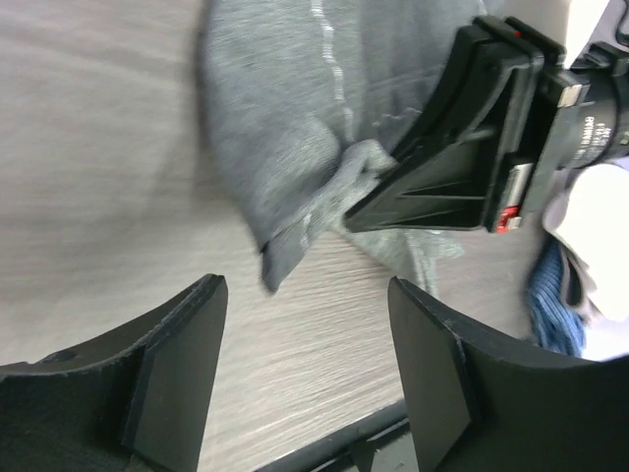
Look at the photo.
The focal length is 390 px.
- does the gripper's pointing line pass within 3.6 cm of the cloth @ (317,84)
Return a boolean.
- true
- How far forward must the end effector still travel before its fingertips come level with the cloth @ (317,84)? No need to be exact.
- 5 in ahead.
